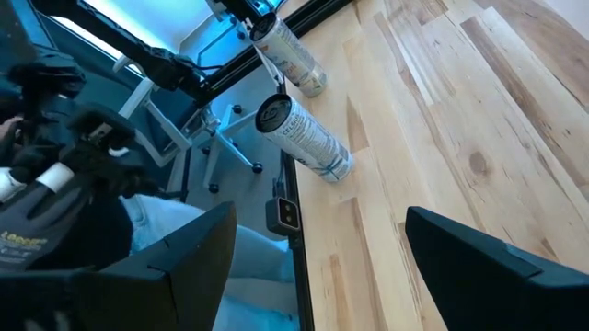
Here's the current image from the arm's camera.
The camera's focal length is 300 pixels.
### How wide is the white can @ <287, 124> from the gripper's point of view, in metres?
~0.053 metres

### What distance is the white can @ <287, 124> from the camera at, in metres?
~0.344 metres

